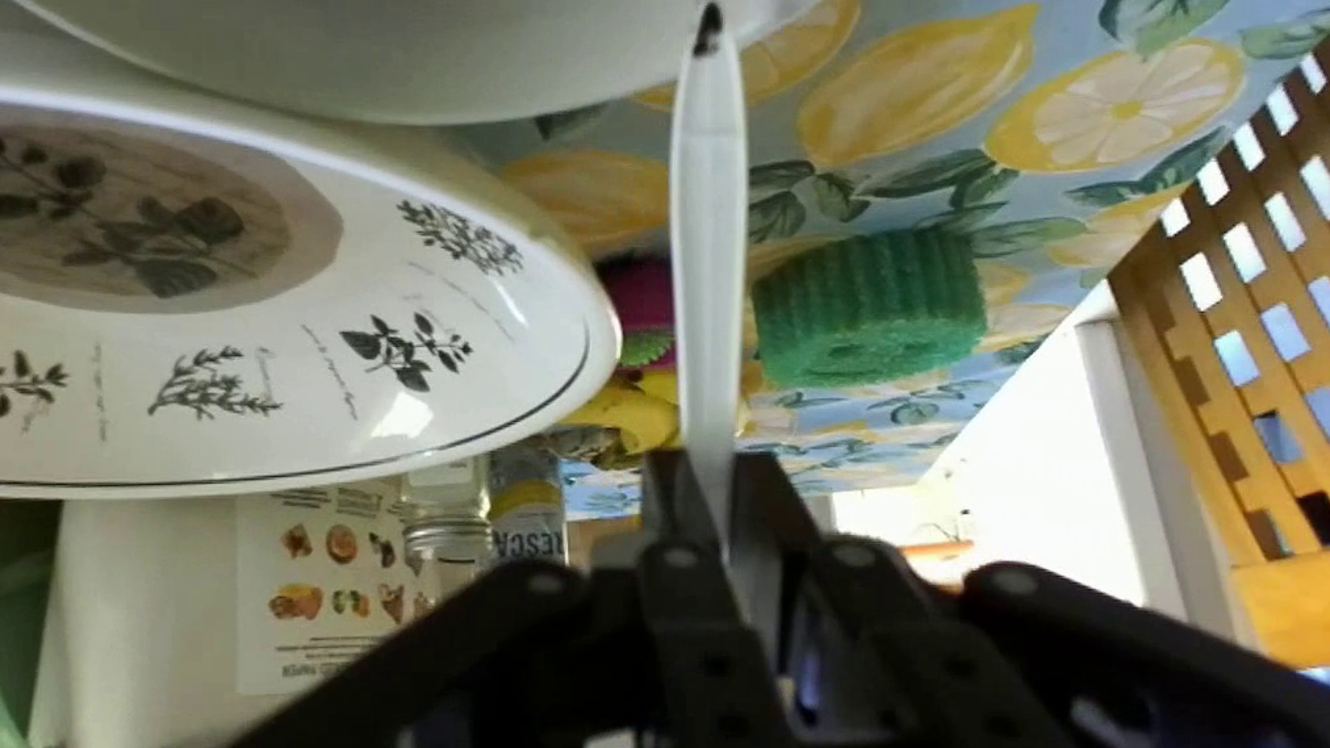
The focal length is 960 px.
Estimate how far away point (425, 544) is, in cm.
46.8
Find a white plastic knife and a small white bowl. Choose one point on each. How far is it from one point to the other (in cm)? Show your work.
White plastic knife: pixel (710, 216), depth ≈ 15.0 cm
Small white bowl: pixel (409, 7), depth ≈ 17.0 cm
Offset in the image plane ≈ 6.4 cm
Depth offset = 17.0 - 15.0 = 2.0 cm
Distance = √(offset in the image plane² + depth offset²) = √(6.4² + 2.0²) = 6.7 cm
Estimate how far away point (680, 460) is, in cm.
15.8
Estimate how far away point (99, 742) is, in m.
0.441
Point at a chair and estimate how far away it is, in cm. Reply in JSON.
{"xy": [1275, 308], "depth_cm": 64.5}
